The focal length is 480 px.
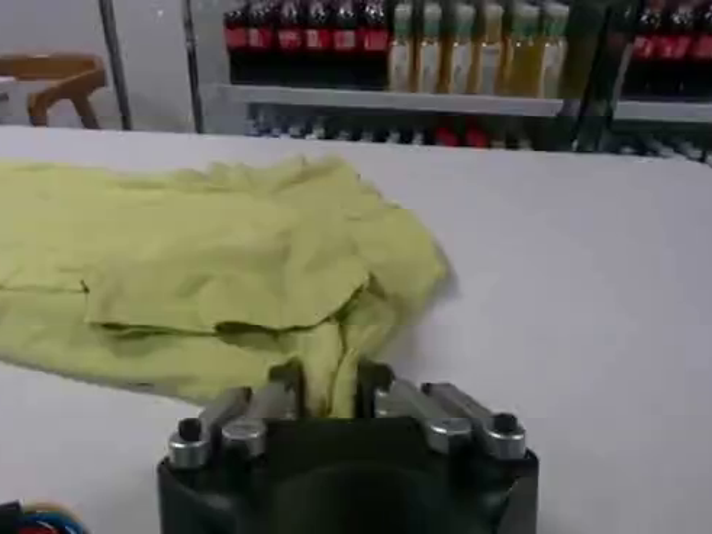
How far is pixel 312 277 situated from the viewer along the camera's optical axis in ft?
0.922

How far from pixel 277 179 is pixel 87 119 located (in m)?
1.342

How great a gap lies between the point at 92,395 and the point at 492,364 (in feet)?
0.637

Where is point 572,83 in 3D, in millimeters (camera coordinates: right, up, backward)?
(504, 429, -1167)

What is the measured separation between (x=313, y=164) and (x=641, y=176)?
1.104 ft

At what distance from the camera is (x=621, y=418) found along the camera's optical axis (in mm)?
218

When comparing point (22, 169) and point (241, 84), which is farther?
point (241, 84)

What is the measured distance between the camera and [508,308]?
0.291 meters

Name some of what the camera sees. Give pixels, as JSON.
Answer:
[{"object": "shirt", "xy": [329, 363]}]

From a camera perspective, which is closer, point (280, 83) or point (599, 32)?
point (599, 32)

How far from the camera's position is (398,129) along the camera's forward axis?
1482mm

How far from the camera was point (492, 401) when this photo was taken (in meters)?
0.224

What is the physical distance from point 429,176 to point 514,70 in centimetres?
88.1

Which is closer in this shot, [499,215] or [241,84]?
[499,215]

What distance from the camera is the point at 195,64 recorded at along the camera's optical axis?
118.0 cm

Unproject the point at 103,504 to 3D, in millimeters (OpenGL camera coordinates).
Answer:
(-92, -87, -166)

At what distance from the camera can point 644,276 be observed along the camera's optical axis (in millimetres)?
332

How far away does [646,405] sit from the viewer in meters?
0.226
